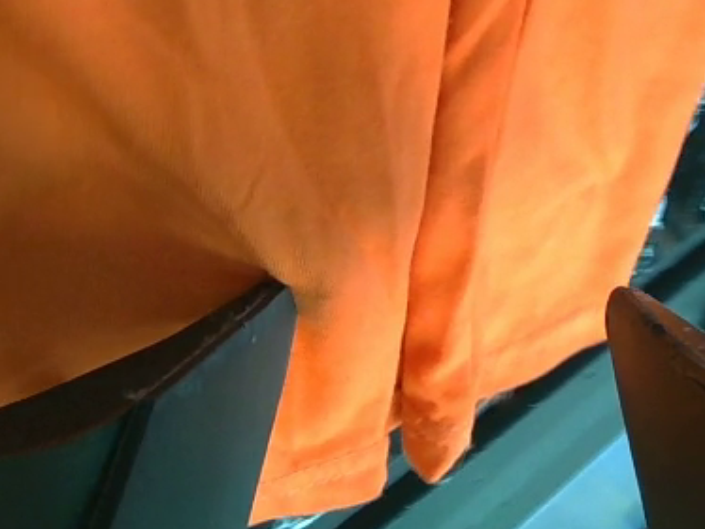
Between the orange t-shirt @ (223,34) and the spot at (536,228), how much farther out is the latter?

0.079 meters.

Compute the norm of the vector from the spot at (70,400) to the orange t-shirt @ (223,34).

0.056 meters.

Find out if the spot at (163,256) is farther than 0.06 meters from the camera
Answer yes or no.

Yes.

Give me the depth of the spot at (600,170).

0.187 meters.

What is the distance between the camera and the spot at (70,400)?

0.092 meters.

Between the spot at (536,228) and the spot at (453,134), what's the distance?

0.054 meters.

Depth to the spot at (453,134), please.

0.148 meters.

The spot at (594,108) or the spot at (536,262): which one is nearer the camera?

The spot at (594,108).

